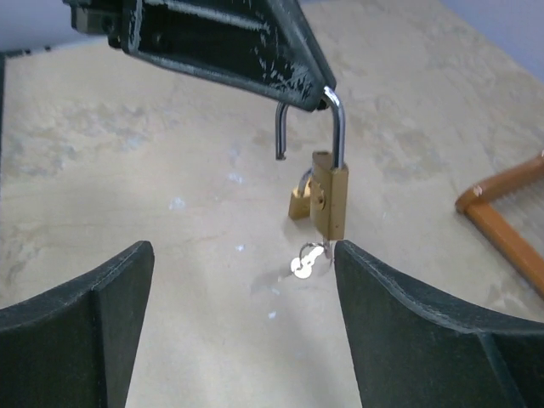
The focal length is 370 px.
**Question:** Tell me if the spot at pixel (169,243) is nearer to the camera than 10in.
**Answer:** No.

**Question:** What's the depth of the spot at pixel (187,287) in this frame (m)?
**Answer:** 0.329m.

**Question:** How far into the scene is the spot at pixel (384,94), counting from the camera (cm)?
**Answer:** 50.1cm.

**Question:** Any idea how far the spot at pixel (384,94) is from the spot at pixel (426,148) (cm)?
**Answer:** 10.2cm.

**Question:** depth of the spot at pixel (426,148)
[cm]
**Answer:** 44.6cm.

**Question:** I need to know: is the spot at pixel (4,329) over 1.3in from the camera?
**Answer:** Yes.

